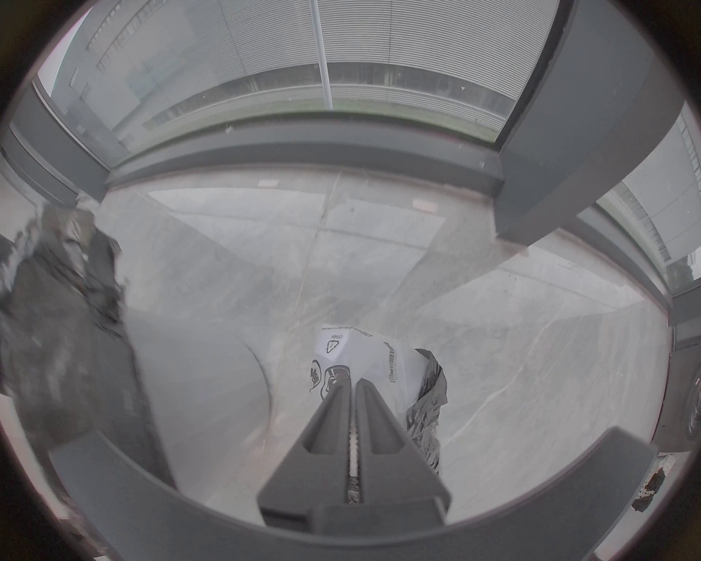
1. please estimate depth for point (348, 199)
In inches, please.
11.0 in
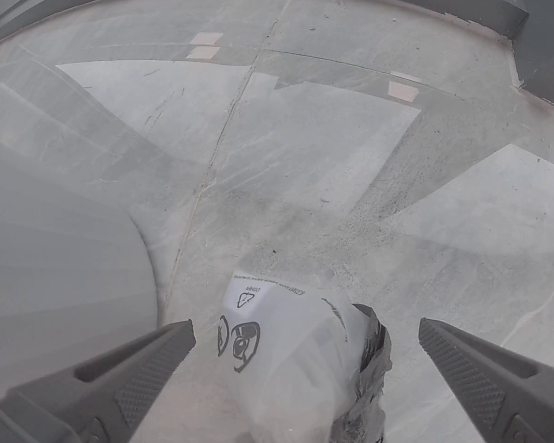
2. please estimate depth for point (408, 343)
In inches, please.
5.8 in
